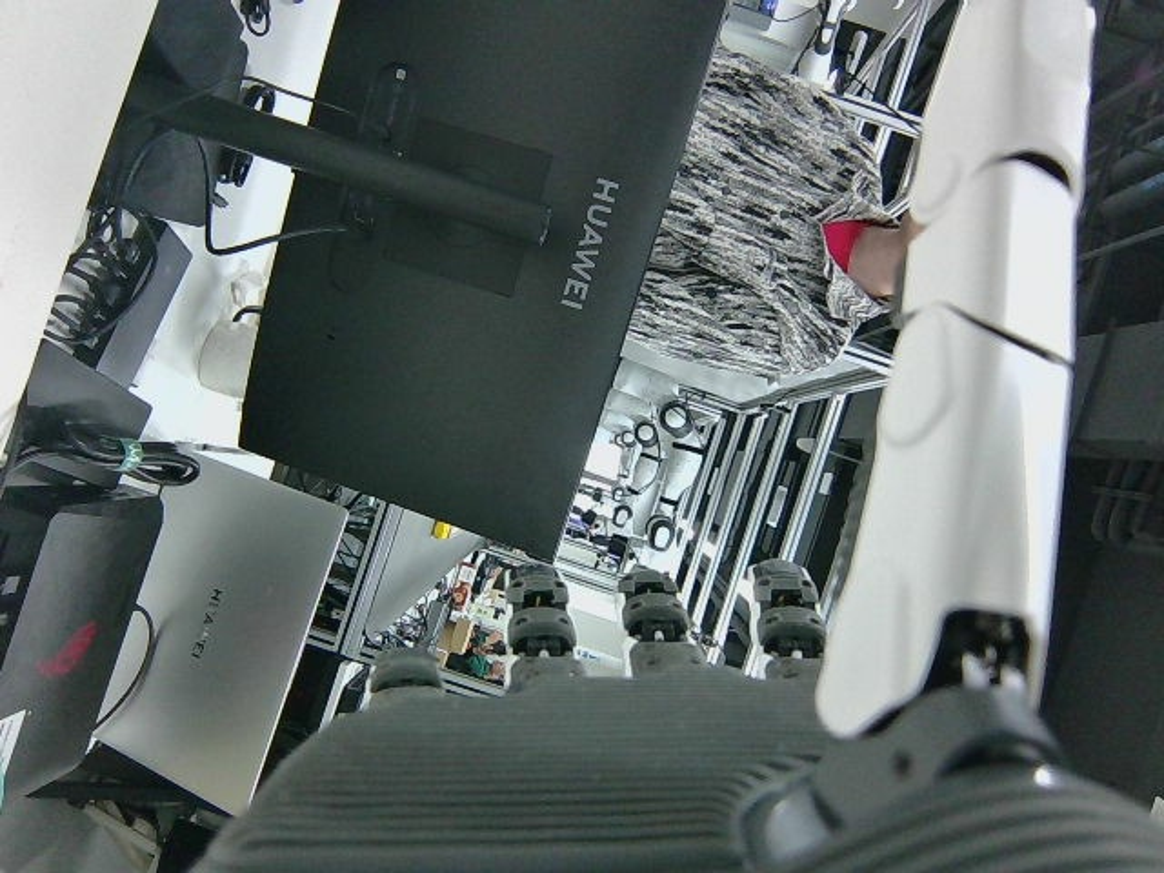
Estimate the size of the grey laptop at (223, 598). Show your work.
True size ~ 31.0 cm
Opposite edges: (164, 775), (263, 480)
Apparent size = sqrt((263 - 164)**2 + (775 - 480)**2) = 311 px
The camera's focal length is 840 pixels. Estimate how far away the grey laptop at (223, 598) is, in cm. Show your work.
Distance = focal length * true size / apparent size = 840 * 31.0 / 311 = 83.7 cm
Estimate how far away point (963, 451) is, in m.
0.09
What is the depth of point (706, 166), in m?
1.30
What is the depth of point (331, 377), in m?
0.74
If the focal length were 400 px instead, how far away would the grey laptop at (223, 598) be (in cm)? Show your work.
Distance = focal length * true size / apparent size = 400 * 31.0 / 311 = 39.9 cm
